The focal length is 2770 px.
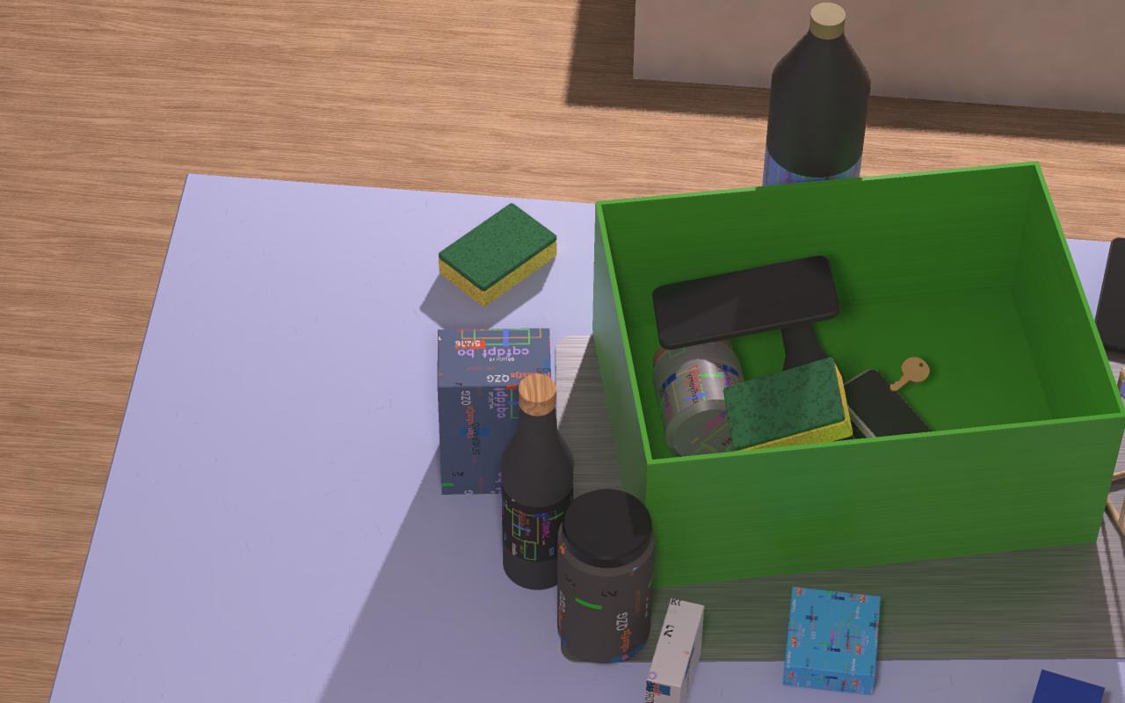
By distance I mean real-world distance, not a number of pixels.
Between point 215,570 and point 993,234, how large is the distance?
0.768 metres

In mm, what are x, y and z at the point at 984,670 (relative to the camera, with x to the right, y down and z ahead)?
(354, 267, 2319)

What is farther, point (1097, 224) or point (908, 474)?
point (1097, 224)

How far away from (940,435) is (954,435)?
0.012 metres

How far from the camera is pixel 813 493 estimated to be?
7.547ft

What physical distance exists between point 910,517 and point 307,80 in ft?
6.512

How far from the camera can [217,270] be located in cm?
261.4

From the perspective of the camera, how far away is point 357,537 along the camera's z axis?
2406 millimetres

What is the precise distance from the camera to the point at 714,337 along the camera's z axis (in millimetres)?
2395

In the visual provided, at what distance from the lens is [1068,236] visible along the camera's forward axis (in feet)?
12.884

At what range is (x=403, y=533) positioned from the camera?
2409mm

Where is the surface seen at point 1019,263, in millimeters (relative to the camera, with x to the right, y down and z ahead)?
(422, -82, 2557)

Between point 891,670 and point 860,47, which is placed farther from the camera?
point 860,47

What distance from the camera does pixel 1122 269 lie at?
2.609m

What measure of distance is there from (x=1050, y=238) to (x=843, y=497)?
324 millimetres

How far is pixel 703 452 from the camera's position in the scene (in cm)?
239.4

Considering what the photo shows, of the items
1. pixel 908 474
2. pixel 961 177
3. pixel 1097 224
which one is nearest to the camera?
pixel 908 474
